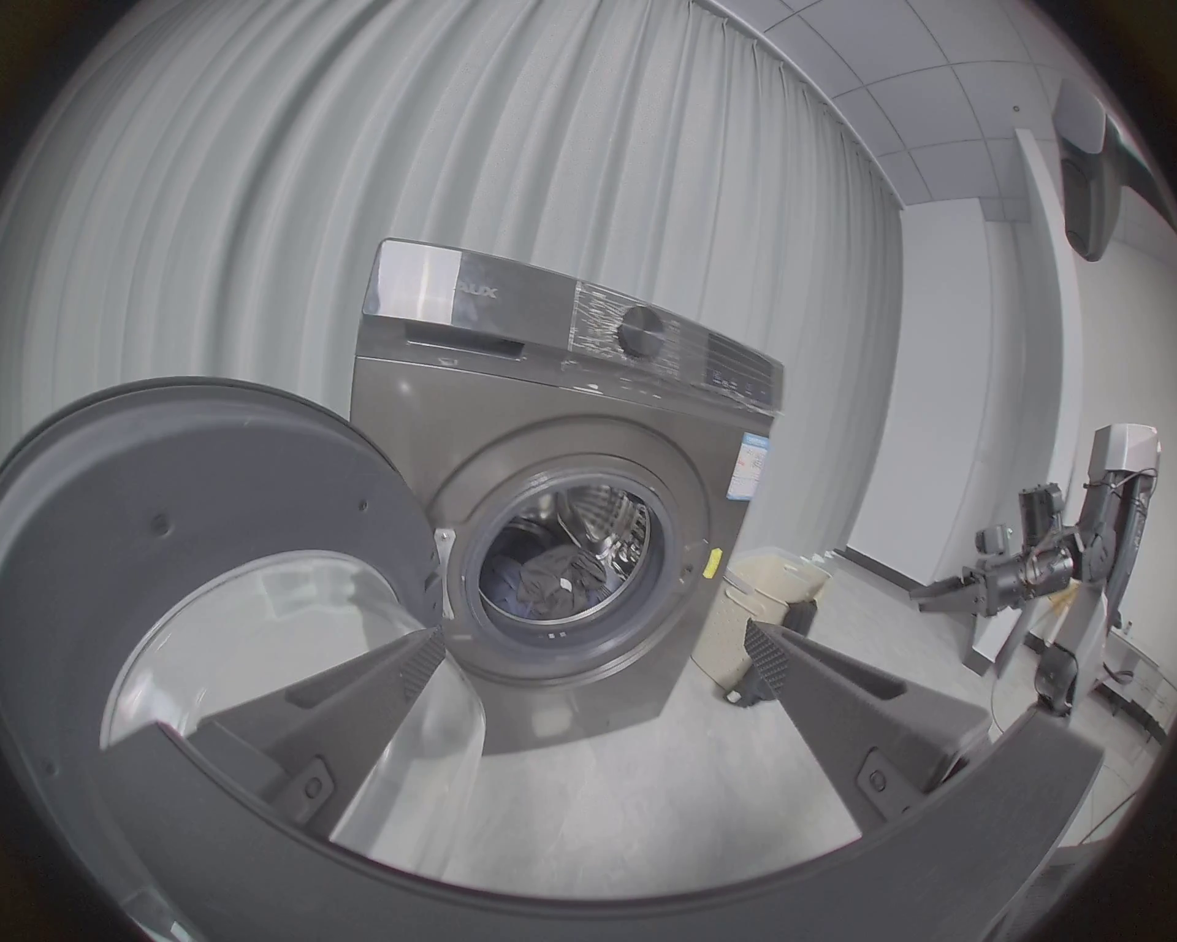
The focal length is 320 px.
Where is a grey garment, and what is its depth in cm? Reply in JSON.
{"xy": [561, 580], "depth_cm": 64.0}
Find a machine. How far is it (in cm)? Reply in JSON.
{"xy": [561, 423], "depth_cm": 37.1}
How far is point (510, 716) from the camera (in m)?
0.472
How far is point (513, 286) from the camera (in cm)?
29.8
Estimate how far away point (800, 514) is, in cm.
159.8
